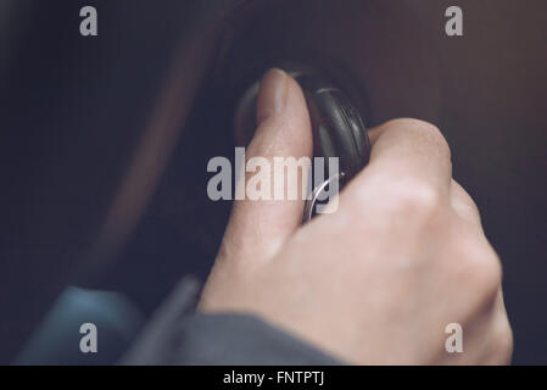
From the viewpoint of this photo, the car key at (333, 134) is 319 mm away.
